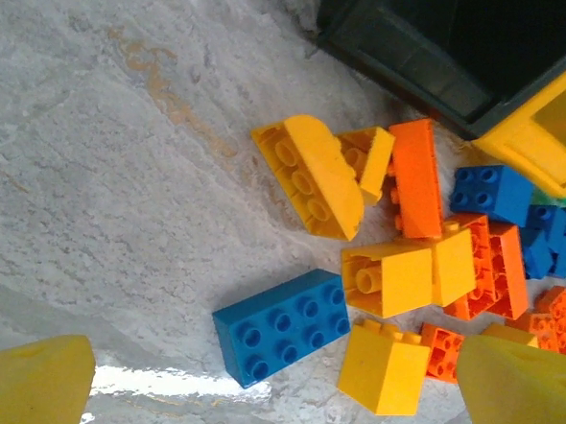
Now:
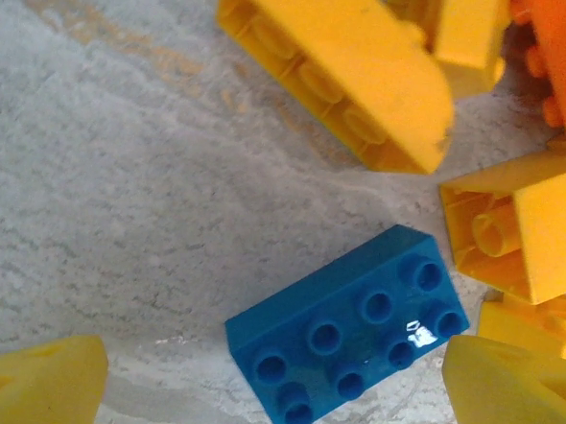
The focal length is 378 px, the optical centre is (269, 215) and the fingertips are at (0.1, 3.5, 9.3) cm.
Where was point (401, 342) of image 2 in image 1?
[319, 332]
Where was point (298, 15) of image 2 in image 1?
[308, 151]
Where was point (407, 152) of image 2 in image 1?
[341, 227]
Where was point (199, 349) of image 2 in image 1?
[192, 330]
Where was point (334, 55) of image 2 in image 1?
[319, 173]
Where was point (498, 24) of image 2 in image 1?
[384, 176]
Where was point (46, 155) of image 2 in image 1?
[133, 183]
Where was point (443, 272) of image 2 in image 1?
[343, 296]
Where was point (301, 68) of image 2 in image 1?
[294, 172]
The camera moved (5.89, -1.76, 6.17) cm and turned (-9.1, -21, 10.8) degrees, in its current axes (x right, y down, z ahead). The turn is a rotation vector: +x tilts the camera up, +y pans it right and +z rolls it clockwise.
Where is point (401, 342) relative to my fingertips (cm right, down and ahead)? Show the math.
Match in image 1: (319, 332)
Lens distortion: small
With the camera's turn undone = (319, 332) rotated by (9.1, 21, -10.8) degrees = (488, 253)
Parallax in y = 253 − 342 = -89 px
Pixels from centre = 253 − 215 = 38 px
Depth = (focal length × move down − pixels from centre × move ahead) / parallax = (378 × (-1.76) − 38 × 6.17) / (-89) = (-665.28 − 234.46) / (-89) = -899.74 / (-89) = 10.1 cm
Right of the camera = (x − centre x) × depth / focal length = (401 − 269) × 10.1 / 378 = 3.5 cm
Down from the camera = (y − centre y) × depth / focal length = (342 − 215) × 10.1 / 378 = 3.4 cm
Offset = (right, down, depth) − fingertips = (3.5, 3.4, 10.1) − (0.1, 3.5, 9.3) = (3.4, -0.1, 0.8) cm
If I closed now, would that point be between the fingertips? maybe
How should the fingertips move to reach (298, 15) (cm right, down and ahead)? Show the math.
Match in image 1: (308, 151)
Lens distortion: small
With the camera's turn undone = (308, 151) rotated by (9.1, 21, -10.8) degrees = (444, 54)
Parallax in x = 444 − 298 = 146 px
Pixels from centre = 444 − 269 = 175 px
Depth = (focal length × move right − pixels from centre × move ahead) / parallax = (378 × 5.89 − 175 × 6.17) / 146 = (2226.42 − 1079.75) / 146 = 1146.67 / 146 = 7.9 cm
Right of the camera = (x − centre x) × depth / focal length = (298 − 269) × 7.9 / 378 = 0.6 cm
Down from the camera = (y − centre y) × depth / focal length = (15 − 215) × 7.9 / 378 = -4.2 cm
Offset = (right, down, depth) − fingertips = (0.6, -4.2, 7.9) − (0.1, 3.5, 9.3) = (0.5, -7.7, -1.4) cm
If I closed now, would that point be between the fingertips? no
